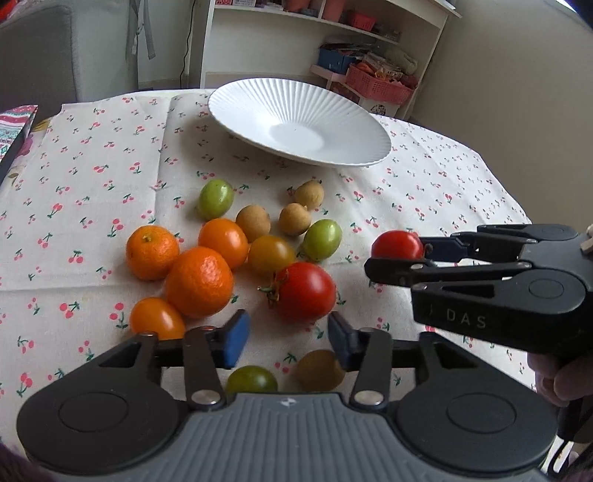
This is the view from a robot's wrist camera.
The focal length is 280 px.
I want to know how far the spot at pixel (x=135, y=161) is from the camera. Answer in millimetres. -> 239 millimetres
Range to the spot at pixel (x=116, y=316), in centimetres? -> 15.1 centimetres
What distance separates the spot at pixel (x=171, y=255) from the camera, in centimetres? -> 16.6 centimetres
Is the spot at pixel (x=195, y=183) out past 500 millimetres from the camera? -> no
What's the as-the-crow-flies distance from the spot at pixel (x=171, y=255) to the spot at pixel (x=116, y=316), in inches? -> 2.2 inches
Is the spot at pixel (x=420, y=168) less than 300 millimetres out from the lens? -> no
